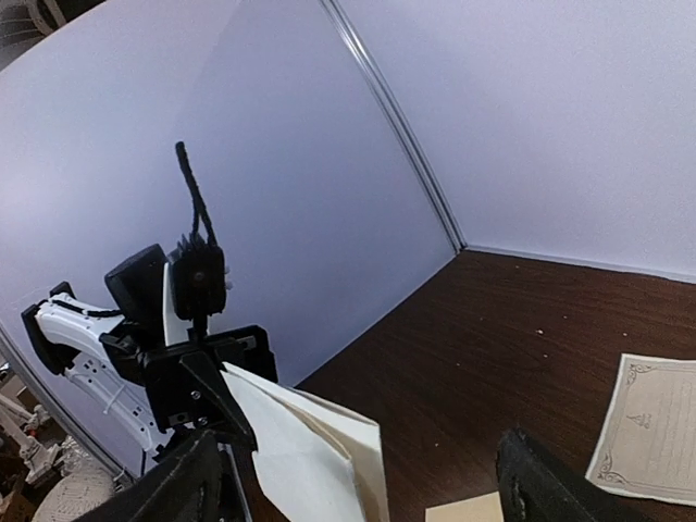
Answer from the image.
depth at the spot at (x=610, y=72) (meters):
0.376
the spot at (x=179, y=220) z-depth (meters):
0.669
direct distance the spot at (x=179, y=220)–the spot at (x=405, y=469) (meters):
0.590
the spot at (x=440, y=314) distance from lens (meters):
0.706
